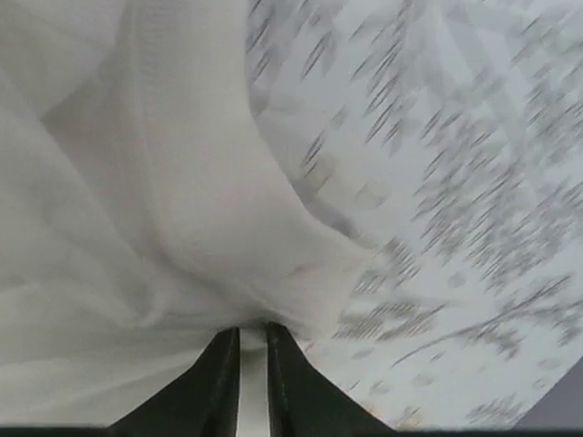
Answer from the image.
Q: Need depth of the spot at pixel (95, 406) from the camera.
A: Estimated at 151 mm.
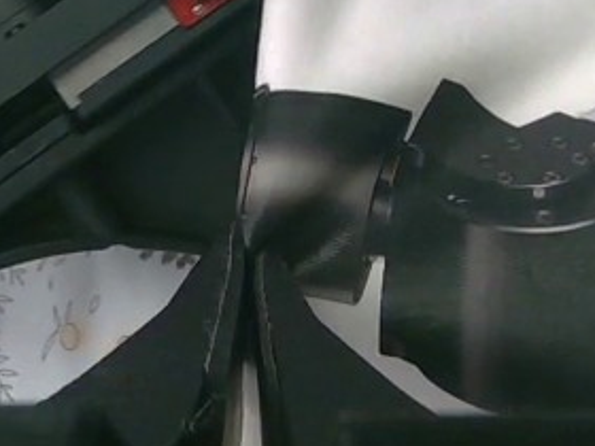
Q: Need depth of the spot at pixel (52, 90) from the camera.
A: Estimated at 168 mm.
